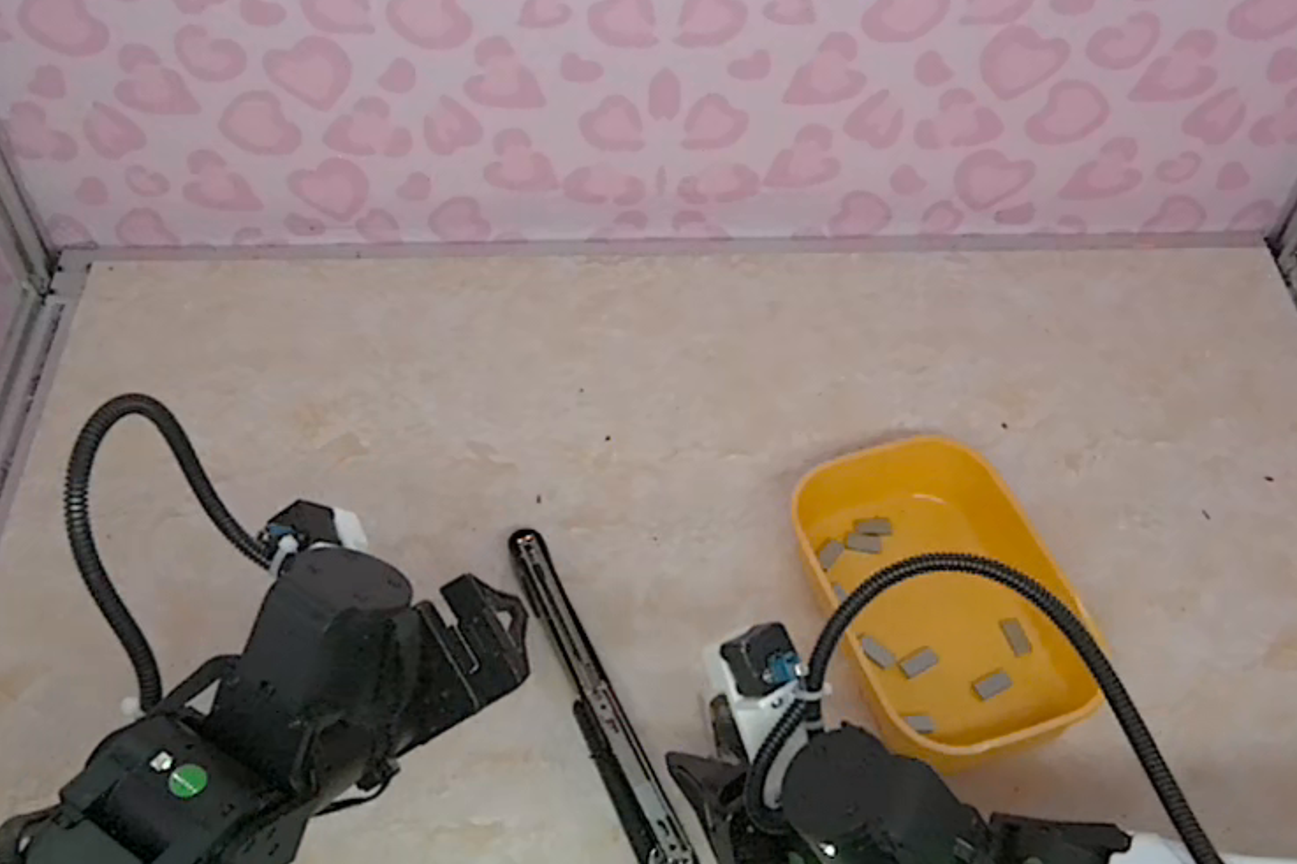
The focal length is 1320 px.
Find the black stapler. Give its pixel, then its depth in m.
(662, 850), 0.853 m
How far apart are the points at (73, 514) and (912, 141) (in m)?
0.84
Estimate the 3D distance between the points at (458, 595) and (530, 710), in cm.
26.2
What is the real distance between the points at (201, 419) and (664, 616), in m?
0.43
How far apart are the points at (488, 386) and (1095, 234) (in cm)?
60.7
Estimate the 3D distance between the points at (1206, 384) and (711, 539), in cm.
46.4
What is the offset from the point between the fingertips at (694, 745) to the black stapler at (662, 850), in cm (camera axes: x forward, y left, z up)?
4.4, 1.7, -8.1
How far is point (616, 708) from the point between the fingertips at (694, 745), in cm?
12.9
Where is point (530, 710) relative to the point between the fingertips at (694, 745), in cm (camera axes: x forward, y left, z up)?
13.6, 10.8, -1.4
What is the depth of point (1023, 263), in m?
1.23
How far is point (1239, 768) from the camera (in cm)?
91.7
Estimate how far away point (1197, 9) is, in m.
1.08
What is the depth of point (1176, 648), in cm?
97.1
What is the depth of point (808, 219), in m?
1.25
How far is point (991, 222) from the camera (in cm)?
126.0
